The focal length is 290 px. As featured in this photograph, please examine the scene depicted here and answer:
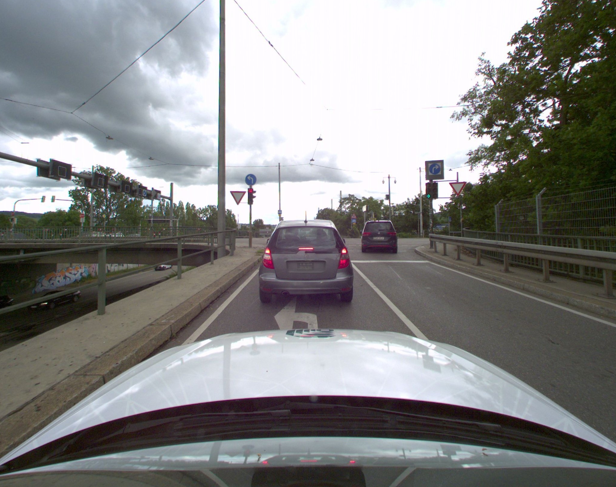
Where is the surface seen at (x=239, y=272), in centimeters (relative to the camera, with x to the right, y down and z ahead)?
(-181, 73, 784)

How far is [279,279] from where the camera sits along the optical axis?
17.1 feet

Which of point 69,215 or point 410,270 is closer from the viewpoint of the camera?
point 410,270

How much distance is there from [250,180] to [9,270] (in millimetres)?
36336

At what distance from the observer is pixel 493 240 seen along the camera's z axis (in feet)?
33.3

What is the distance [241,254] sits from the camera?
12.0m

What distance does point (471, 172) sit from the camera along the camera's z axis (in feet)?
64.0

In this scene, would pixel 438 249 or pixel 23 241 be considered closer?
pixel 438 249

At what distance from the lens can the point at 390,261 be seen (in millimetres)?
11243

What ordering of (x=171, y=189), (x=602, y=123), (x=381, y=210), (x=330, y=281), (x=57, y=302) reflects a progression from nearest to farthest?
(x=330, y=281) → (x=602, y=123) → (x=57, y=302) → (x=171, y=189) → (x=381, y=210)

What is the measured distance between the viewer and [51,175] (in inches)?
824

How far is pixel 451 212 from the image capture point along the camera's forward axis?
46.3 m

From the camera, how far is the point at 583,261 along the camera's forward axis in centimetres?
562

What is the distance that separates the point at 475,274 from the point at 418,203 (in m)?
44.7

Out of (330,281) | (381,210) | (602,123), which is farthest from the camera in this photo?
(381,210)

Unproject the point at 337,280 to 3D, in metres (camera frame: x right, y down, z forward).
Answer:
(0.51, 0.63, 5.22)

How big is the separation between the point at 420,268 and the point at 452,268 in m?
1.00

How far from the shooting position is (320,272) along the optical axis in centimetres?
521

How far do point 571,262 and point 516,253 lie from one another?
1.58 metres

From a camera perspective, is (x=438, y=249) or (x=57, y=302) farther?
(x=57, y=302)

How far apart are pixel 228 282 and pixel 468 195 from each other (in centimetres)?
1424

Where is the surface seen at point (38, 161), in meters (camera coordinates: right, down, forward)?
(-19.77, -5.94, 20.86)

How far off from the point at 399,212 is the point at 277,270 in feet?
184
